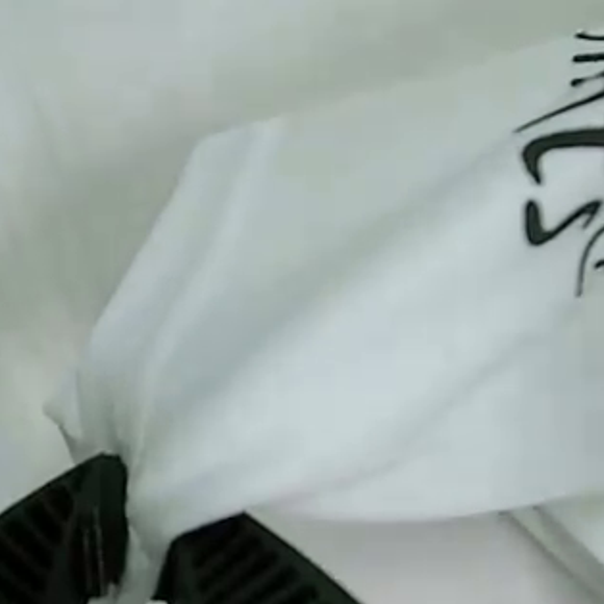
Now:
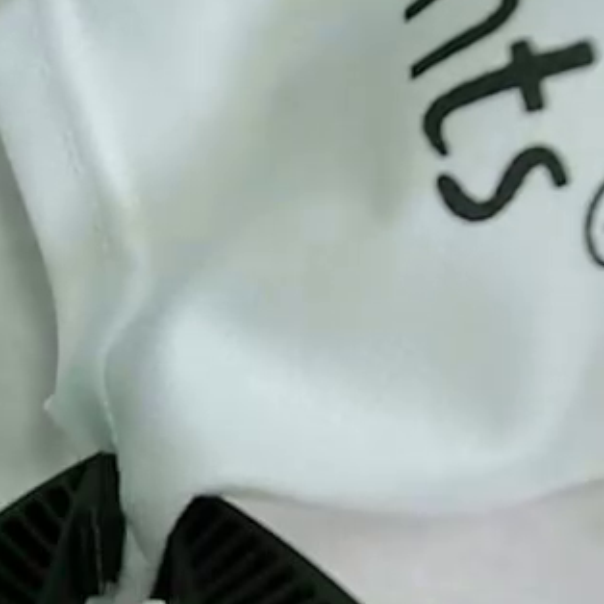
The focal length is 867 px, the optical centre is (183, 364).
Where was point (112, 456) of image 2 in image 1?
on the gripper
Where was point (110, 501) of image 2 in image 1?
on the gripper
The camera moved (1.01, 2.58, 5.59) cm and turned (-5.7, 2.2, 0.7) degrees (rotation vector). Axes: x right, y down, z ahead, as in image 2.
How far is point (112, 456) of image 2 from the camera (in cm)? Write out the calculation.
Same point in image 1: it moves with the camera, so can't triangulate
Estimated depth ≈ 13.7 cm
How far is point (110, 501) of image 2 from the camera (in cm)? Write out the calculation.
Same point in image 1: it moves with the camera, so can't triangulate
Estimated depth ≈ 12.9 cm
